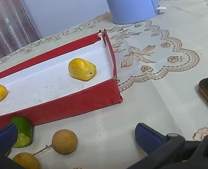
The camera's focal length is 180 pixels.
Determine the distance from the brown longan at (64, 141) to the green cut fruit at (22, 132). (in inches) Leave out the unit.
2.4
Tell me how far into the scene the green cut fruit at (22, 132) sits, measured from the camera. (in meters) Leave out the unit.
0.188
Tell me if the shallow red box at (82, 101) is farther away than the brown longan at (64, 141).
yes
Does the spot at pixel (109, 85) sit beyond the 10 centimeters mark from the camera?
yes
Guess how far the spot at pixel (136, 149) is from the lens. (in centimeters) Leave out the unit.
15.3
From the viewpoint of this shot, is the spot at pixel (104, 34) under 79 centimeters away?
yes
